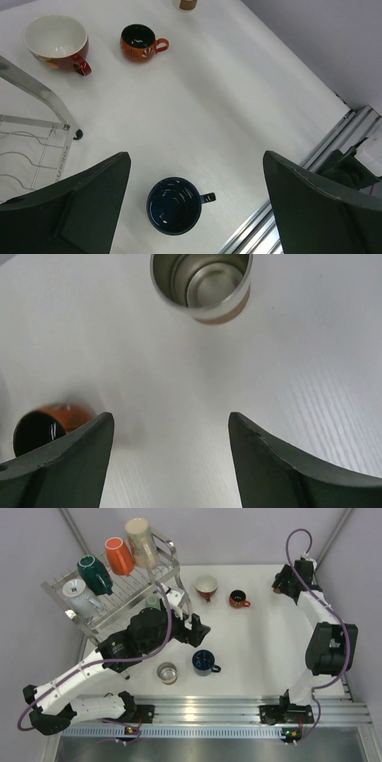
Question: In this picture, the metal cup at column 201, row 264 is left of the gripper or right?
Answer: right

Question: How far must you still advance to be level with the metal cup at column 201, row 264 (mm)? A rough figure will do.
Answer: around 178 millimeters

